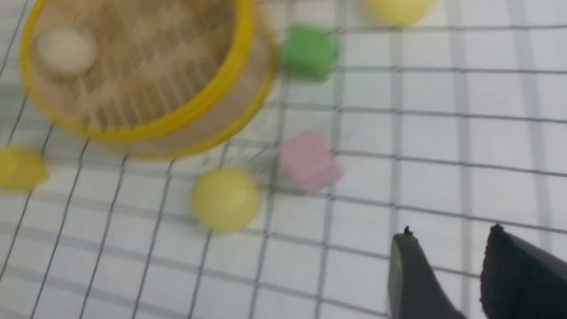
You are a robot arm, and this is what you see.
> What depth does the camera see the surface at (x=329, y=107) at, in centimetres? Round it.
Approx. 36 centimetres
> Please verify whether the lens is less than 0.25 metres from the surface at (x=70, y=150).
Nope
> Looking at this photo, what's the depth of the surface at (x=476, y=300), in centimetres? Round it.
Approx. 28 centimetres
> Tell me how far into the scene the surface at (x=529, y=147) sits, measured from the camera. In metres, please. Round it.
Approx. 0.30 metres
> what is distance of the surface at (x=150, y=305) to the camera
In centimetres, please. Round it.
Approx. 34 centimetres
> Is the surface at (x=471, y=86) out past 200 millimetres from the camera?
Yep
